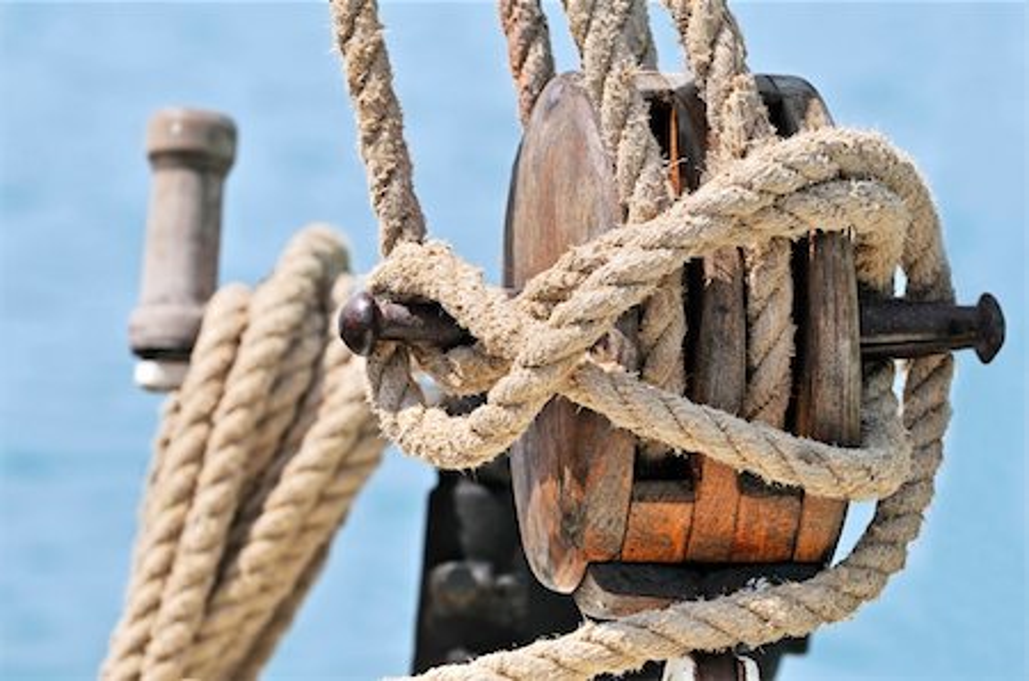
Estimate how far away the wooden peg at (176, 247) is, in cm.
200.7
